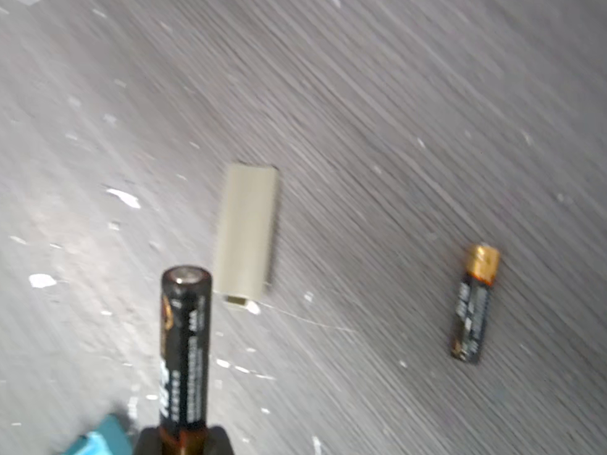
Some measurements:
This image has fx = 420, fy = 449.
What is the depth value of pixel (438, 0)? The camera is 19.3 centimeters from pixel (438, 0).
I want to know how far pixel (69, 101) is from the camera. 18.5 centimeters from the camera.
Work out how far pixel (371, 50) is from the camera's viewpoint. Roughly 19.2 centimeters.
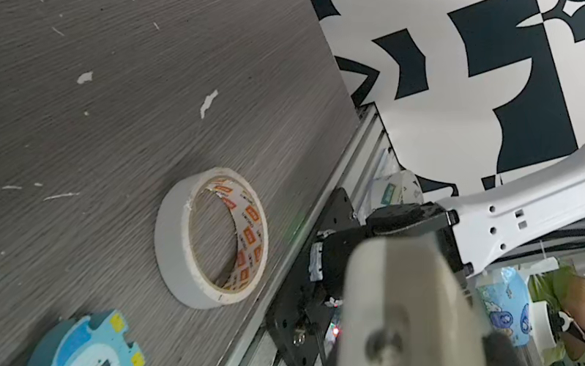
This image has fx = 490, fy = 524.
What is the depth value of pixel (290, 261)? The camera is 49.8 centimeters from pixel (290, 261).
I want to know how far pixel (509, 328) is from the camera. 81.8 centimeters from the camera.
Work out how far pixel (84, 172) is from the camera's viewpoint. Roughly 34.1 centimeters.
